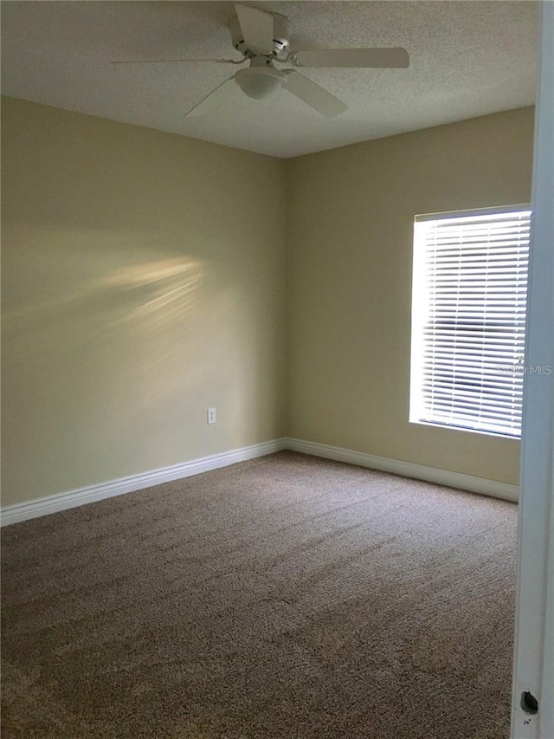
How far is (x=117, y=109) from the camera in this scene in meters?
3.49

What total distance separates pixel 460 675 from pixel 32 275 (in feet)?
9.73

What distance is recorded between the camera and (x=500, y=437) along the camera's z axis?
3.79 meters

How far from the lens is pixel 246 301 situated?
15.3 ft

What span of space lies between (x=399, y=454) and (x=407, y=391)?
48cm

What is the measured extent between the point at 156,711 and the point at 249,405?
3003 mm

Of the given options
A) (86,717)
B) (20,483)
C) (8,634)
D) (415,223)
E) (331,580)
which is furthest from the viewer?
(415,223)

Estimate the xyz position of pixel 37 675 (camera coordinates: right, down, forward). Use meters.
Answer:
(-0.85, 1.08, 2.06)

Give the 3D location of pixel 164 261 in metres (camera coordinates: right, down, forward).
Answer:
(-0.79, -0.76, 4.07)

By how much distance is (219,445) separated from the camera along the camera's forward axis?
4566mm

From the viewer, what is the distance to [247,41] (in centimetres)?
226

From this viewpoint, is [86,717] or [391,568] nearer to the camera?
[86,717]

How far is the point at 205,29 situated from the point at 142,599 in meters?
2.48

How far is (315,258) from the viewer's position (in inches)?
186

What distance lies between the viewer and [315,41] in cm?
259

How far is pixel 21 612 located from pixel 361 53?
263 cm

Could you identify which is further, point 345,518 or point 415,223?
point 415,223

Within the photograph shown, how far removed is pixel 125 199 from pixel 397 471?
272cm

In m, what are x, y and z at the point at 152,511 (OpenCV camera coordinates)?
(-0.77, 0.88, 3.60)

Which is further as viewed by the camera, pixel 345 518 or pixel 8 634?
pixel 345 518

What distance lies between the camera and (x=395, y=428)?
4.34 m

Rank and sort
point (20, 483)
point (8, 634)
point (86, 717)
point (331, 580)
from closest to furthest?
1. point (86, 717)
2. point (8, 634)
3. point (331, 580)
4. point (20, 483)

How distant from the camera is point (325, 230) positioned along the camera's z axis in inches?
183
